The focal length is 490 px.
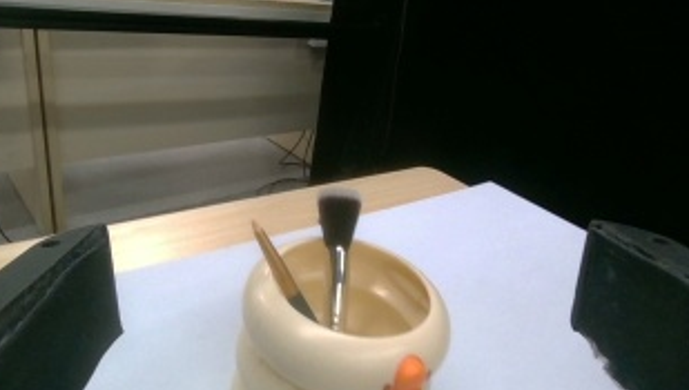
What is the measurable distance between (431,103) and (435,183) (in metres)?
0.88

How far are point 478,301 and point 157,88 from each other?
4.308 ft

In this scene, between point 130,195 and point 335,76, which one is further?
point 130,195

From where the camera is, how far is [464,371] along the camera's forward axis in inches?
13.22

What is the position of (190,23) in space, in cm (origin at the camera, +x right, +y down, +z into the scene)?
(-33.4, -37.3, 102.9)

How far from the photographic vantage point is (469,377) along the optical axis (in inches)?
13.02

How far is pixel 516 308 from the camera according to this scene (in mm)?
417

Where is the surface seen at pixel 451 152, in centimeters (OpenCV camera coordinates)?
(31.5, -12.6, 148.7)

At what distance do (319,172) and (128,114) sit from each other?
62.0 cm

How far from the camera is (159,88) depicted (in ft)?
4.77

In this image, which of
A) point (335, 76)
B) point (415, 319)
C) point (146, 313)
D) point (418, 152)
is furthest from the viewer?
point (418, 152)

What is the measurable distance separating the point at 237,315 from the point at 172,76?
1305 millimetres

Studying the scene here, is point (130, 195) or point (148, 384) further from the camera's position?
point (130, 195)

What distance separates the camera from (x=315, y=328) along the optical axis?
7.79 inches

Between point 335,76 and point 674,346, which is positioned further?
point 335,76

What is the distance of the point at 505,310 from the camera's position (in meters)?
0.41

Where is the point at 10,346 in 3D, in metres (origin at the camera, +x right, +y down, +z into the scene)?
(-0.043, 0.019, 0.057)

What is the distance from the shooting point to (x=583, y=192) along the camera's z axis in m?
1.22

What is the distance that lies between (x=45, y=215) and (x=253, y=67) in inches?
32.24

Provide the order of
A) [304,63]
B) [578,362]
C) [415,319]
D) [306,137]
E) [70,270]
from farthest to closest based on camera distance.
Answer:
[306,137], [304,63], [578,362], [415,319], [70,270]

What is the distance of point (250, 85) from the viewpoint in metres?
1.69

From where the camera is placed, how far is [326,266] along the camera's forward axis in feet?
0.86

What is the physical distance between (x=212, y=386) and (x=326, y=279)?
0.10m
